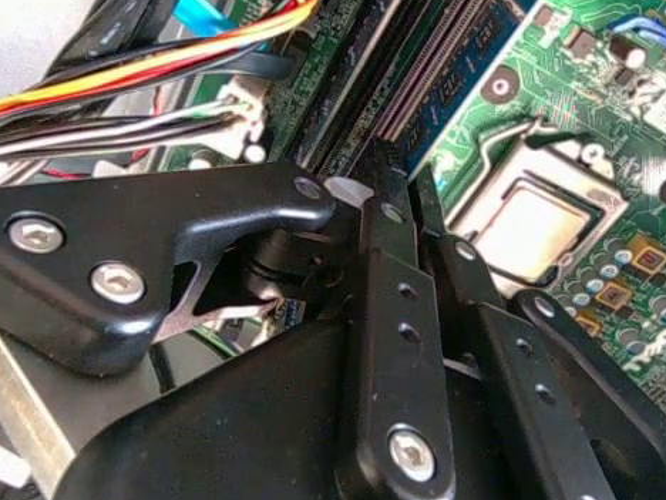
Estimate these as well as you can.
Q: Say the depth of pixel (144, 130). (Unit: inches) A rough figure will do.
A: Somewhere near 5 in.
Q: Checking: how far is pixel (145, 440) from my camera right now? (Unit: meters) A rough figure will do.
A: I'd estimate 0.06 m.
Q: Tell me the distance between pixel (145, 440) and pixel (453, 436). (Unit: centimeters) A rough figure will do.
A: Just about 4 cm.
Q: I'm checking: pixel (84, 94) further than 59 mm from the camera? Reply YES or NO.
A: YES
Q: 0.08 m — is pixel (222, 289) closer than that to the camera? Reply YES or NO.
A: NO
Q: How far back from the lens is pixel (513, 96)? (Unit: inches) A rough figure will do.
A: It's about 7 in away.
